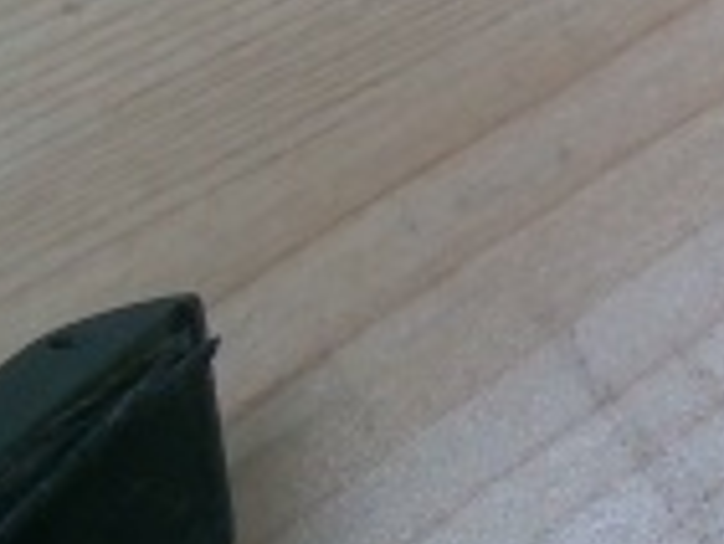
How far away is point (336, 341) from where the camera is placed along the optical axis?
111 millimetres

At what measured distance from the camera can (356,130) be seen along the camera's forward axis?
12.1 cm

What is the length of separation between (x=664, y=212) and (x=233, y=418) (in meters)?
0.045

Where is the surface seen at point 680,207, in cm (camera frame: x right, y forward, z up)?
(3.2, 10.8, 0.6)

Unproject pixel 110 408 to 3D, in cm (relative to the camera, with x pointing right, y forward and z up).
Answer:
(-1.5, 7.8, -0.9)

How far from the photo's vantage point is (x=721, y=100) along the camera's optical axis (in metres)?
0.112

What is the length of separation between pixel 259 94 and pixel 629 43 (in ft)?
0.131

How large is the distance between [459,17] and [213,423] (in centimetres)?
5.7

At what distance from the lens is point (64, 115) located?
5.12 inches

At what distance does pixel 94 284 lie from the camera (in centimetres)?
12.0

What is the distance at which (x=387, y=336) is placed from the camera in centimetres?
10.9

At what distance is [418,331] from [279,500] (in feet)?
0.065

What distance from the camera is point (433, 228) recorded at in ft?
0.372

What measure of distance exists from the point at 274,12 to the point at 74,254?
0.034m

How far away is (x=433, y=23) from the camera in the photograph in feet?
0.409

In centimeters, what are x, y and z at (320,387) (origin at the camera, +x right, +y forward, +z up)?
(-0.3, 10.9, -1.1)

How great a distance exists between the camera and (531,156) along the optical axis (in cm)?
11.4
